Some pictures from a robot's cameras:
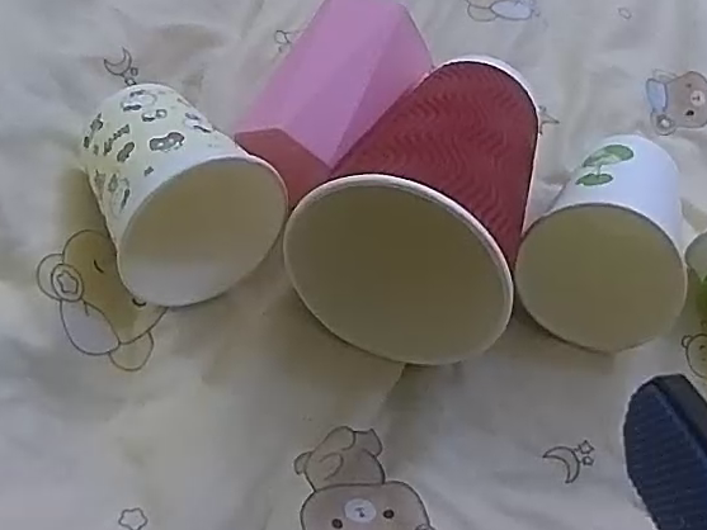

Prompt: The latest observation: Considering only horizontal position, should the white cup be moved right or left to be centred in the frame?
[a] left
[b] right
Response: b

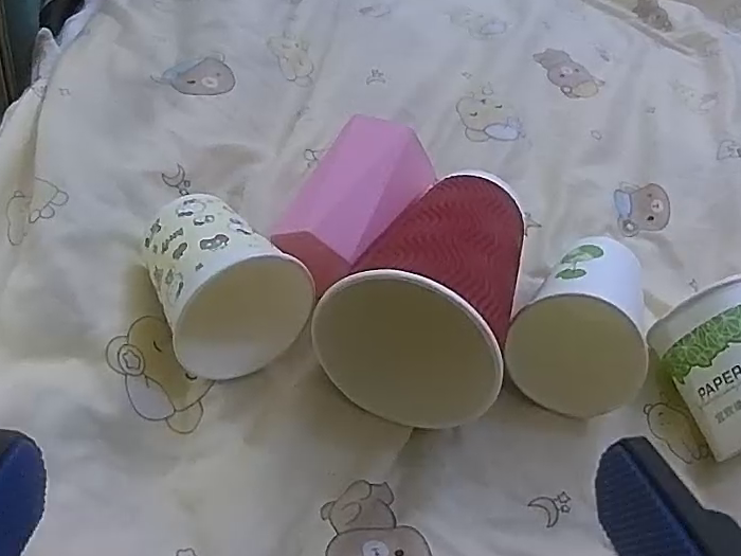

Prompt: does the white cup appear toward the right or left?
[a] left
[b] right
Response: a

